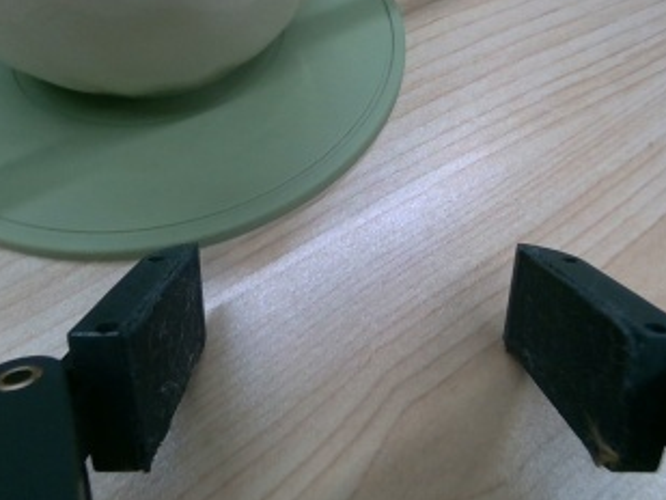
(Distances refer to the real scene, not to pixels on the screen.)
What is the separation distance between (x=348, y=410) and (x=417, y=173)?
0.07 metres

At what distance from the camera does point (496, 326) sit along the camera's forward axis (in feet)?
0.35

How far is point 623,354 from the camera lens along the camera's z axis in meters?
0.06

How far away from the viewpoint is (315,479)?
0.297ft

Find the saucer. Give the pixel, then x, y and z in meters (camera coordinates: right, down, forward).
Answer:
(134, 143), at (-0.054, -0.029, 0.124)

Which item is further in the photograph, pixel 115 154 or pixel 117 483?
pixel 115 154

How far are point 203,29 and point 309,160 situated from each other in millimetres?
41

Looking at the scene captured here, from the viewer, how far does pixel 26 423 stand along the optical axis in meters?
0.05

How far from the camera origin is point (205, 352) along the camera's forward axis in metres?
0.10

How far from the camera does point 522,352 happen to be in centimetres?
9.4

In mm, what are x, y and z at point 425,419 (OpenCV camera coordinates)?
(19, 35, 97)

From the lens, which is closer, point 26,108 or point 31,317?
point 31,317

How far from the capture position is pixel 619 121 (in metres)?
0.14

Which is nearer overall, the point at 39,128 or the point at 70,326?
the point at 70,326

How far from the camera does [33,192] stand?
0.379 feet

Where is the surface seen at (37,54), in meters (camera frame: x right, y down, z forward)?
(-0.064, -0.042, 0.097)

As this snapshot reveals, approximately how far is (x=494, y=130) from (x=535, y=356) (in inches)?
2.96

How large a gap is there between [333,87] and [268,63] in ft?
0.07
